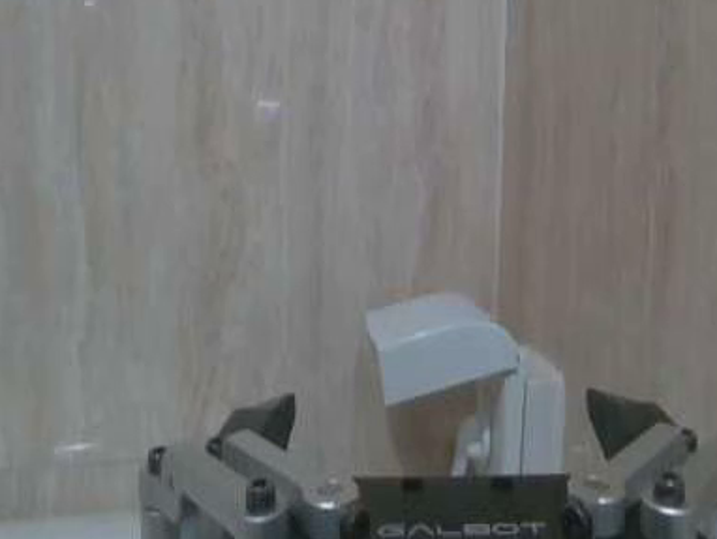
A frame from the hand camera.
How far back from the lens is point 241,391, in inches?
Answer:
20.2 in
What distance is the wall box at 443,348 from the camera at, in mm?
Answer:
450 mm
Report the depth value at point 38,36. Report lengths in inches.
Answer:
19.7 in
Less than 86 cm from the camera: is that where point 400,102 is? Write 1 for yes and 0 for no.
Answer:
1
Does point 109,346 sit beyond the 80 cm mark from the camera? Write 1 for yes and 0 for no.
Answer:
0
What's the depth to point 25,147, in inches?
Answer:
19.6 in
